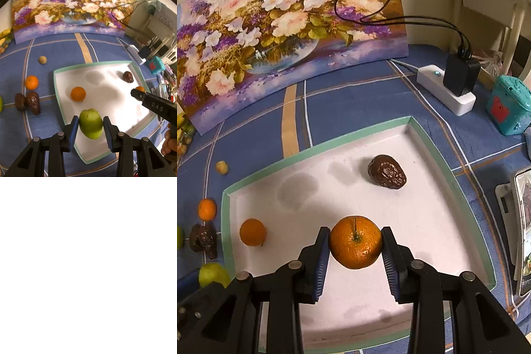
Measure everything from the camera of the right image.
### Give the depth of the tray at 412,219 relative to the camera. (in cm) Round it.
18 cm.

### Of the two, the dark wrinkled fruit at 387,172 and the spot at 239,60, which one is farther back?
The spot at 239,60.

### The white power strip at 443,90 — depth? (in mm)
237 mm.

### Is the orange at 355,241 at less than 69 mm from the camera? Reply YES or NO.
NO.

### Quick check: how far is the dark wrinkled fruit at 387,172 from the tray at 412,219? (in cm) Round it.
6 cm.

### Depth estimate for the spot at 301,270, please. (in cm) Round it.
7 cm.

